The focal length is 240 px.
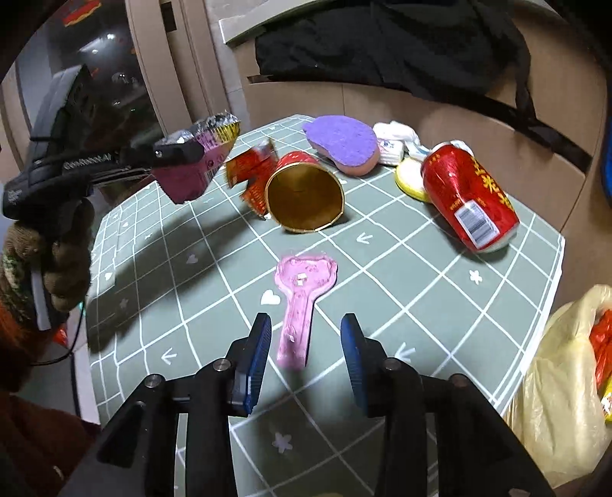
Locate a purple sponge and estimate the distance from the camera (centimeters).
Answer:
[344, 143], 26.3 centimeters

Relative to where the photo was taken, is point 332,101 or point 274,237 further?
point 332,101

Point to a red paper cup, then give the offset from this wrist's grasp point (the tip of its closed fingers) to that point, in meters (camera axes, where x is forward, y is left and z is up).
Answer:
(306, 195), offset (0.088, 0.000, 0.096)

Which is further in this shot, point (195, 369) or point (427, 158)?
point (427, 158)

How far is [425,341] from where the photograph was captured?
140mm

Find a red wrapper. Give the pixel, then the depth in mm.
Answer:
(248, 172), 206 mm

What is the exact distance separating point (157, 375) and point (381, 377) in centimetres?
8.2

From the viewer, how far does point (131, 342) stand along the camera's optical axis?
0.166m

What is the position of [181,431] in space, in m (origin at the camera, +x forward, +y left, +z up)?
(0.117, 0.088, -0.124)

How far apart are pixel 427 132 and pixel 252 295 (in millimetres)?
338

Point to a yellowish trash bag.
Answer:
(566, 386)

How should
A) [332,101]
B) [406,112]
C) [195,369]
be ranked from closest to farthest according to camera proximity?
[195,369] < [406,112] < [332,101]

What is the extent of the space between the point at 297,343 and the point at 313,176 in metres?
0.143

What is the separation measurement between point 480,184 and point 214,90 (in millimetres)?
829

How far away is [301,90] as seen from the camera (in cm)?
46.1

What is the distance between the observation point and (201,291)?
19.6 centimetres

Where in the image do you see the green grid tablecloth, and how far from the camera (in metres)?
(402,291), 0.169 metres

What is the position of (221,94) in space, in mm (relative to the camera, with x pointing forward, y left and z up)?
(636, 289, 572)

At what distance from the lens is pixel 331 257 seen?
20.1cm

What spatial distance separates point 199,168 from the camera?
0.173 metres

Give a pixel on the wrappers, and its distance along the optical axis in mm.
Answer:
[198, 168], 172 mm

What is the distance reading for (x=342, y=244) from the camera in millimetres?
210

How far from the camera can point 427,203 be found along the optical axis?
9.08 inches
